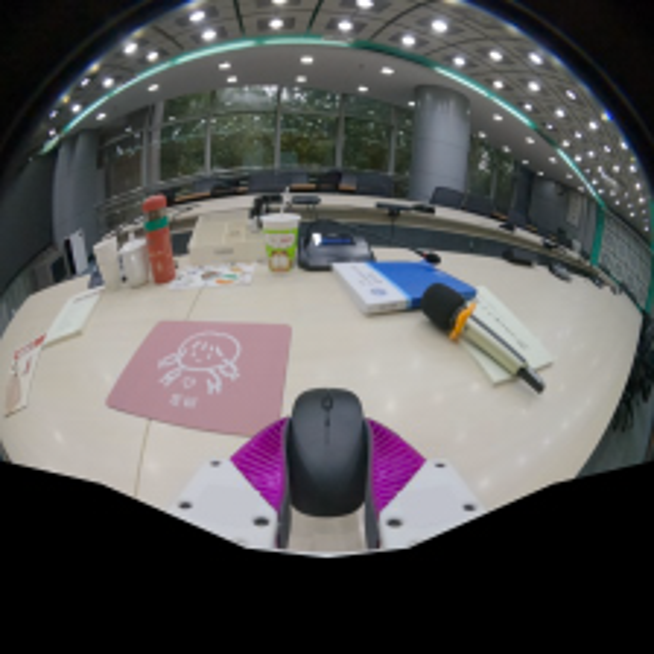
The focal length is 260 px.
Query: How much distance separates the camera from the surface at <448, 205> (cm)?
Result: ~307.5 centimeters
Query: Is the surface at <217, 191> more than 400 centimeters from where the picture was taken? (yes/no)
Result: no
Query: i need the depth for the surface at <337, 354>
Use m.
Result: ~0.368 meters
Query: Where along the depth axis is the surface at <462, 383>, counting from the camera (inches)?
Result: ~12.7 inches
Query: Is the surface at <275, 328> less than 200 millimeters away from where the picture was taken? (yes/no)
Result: no
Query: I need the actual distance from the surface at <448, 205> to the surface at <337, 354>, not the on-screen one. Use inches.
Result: ~144.1 inches
